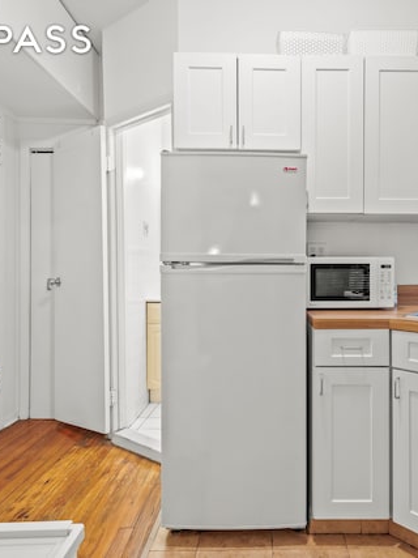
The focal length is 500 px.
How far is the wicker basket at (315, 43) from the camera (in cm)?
249.6
